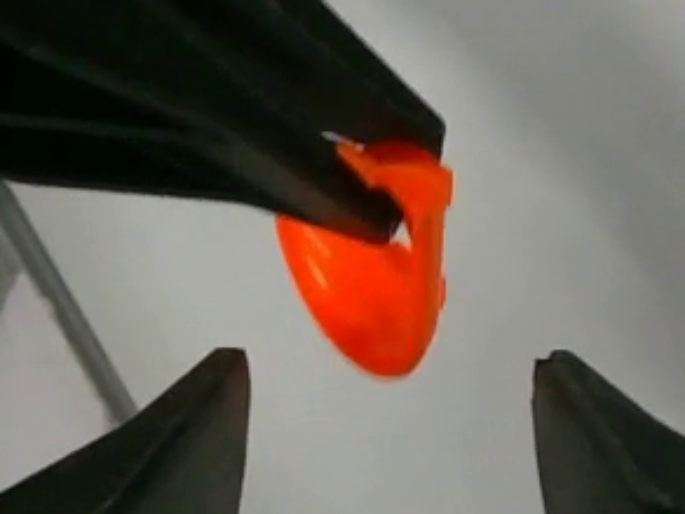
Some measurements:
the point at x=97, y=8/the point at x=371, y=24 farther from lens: The point at x=371, y=24.
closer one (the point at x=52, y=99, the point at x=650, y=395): The point at x=52, y=99.
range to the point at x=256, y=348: 18.5 inches.
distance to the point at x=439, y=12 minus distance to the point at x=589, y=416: 11.0 inches.
